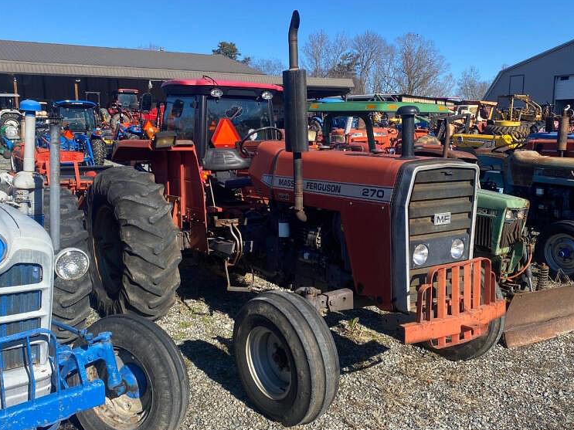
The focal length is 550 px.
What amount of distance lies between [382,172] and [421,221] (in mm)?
384

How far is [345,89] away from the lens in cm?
3443

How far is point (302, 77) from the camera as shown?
3.08 metres

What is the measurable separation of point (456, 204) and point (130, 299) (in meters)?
2.46

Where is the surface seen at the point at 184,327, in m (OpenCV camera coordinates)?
(-0.84, 0.92, 4.48)

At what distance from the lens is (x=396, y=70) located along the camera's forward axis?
49982mm

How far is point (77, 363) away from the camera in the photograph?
2.45m

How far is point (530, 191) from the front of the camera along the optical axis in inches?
276

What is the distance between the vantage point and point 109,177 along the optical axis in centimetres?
450

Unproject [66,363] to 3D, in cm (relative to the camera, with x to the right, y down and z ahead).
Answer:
(-103, 69, 255)

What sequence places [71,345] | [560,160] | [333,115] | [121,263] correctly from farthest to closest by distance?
[560,160] → [333,115] → [121,263] → [71,345]

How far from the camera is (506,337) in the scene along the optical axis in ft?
13.4

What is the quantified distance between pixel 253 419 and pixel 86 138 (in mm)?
11799

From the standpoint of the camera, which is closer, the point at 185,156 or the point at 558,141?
the point at 185,156

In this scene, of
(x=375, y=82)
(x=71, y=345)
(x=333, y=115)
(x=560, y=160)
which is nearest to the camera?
(x=71, y=345)

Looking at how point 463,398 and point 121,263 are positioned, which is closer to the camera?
point 463,398

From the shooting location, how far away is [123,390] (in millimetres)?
2686

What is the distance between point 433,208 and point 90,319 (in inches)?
119

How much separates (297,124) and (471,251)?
4.95 ft

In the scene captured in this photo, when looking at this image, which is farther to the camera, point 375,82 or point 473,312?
point 375,82

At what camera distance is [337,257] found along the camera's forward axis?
152 inches

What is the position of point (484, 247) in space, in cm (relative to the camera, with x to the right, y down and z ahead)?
(187, 31, 514)

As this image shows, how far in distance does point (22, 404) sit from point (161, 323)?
7.94 ft
